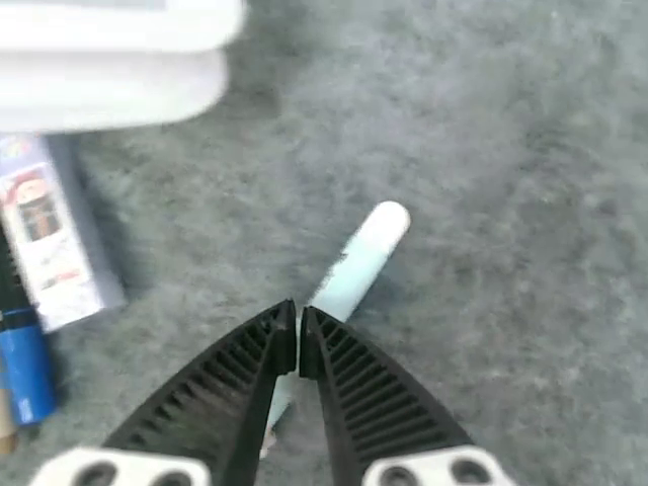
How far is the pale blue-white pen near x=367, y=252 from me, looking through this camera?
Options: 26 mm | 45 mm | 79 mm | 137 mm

137 mm

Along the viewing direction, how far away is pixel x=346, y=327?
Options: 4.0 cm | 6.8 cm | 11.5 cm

11.5 cm

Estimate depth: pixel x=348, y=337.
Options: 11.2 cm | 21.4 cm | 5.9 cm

11.2 cm

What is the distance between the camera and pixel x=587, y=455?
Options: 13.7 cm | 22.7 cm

13.7 cm

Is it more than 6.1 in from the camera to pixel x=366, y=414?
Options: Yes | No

No

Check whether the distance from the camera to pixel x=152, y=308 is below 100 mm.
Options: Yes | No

No

